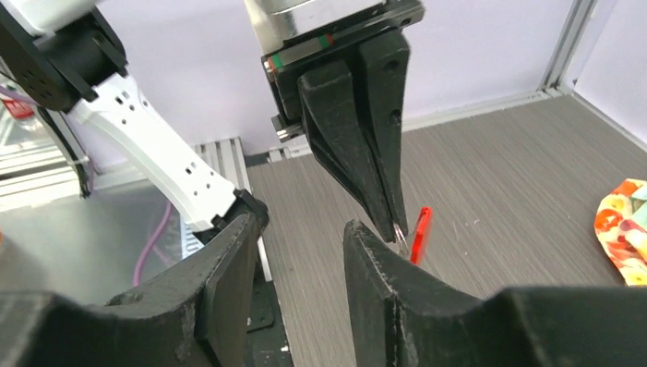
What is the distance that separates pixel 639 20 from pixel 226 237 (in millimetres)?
898

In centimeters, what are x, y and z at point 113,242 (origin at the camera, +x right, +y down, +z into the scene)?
(-34.4, 9.7, 64.0)

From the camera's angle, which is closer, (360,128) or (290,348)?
(360,128)

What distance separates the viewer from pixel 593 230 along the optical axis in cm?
62.5

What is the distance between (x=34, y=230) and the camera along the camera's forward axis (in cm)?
66.2

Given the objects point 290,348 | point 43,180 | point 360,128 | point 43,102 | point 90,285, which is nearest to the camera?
point 360,128

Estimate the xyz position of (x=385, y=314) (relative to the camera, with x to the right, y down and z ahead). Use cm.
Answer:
(1.1, 2.3, 7.2)

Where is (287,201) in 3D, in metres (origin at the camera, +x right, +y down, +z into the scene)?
(-0.063, 0.032, 0.689)

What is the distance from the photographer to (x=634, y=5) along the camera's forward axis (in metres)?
0.724

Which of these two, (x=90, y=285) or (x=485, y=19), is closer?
(x=90, y=285)

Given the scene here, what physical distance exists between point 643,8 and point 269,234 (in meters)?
0.754

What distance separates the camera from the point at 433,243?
61.9 centimetres

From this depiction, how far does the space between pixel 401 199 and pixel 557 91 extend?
0.843 m

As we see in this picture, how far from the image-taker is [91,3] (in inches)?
12.28

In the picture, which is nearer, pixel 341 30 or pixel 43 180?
pixel 341 30

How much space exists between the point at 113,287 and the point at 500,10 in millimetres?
837

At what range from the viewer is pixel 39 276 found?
59.7 centimetres

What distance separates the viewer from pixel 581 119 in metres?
0.808

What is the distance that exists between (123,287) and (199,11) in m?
0.440

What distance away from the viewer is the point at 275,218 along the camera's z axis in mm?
666

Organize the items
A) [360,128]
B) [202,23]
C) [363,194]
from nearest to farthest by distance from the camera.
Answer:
[360,128] → [363,194] → [202,23]

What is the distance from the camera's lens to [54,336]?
0.035m

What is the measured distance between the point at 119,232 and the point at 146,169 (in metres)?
0.271
